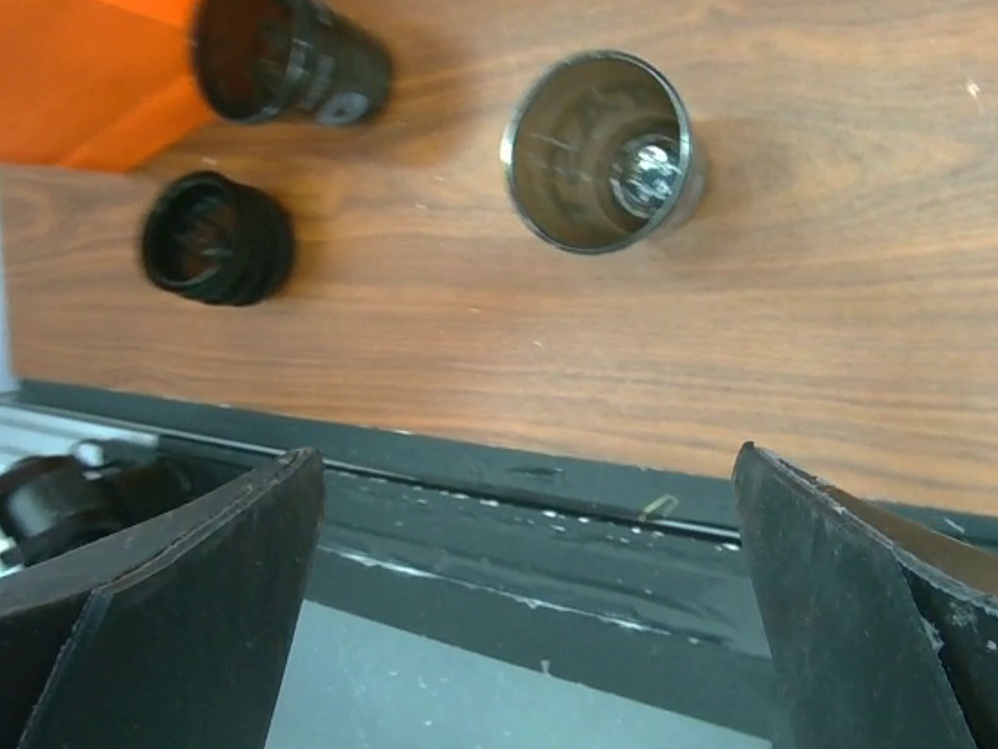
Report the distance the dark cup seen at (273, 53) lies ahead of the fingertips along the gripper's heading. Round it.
The dark cup seen at (273, 53): 36 cm.

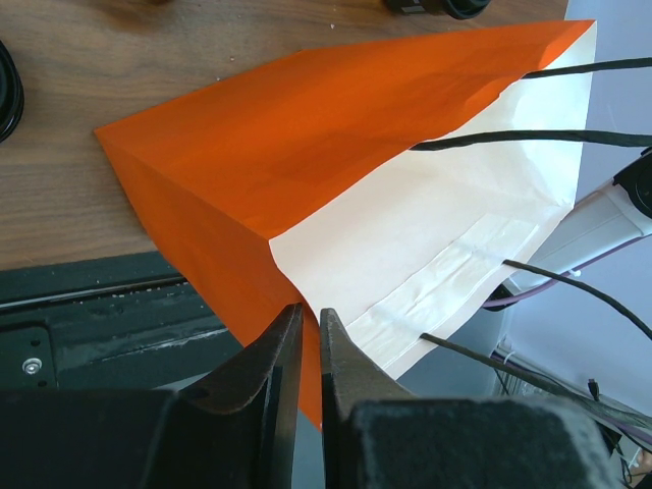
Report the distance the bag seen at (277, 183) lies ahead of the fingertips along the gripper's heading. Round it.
The bag seen at (277, 183): 5 cm.

